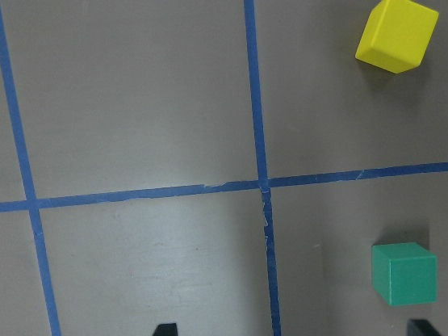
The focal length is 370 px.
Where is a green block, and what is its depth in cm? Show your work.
Pixel: (403, 274)
Endpoints: (371, 273), (437, 273)
Size in the image = 437 - 371 = 66 px
Physical size ~ 6.7 cm
Distance = focal length * physical size / size in the image = 370 * 6.7 / 66 = 37.6 cm
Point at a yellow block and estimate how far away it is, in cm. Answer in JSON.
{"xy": [398, 35], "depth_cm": 33.1}
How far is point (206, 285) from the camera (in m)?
0.408
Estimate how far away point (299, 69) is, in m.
0.377
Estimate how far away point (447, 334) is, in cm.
43.8
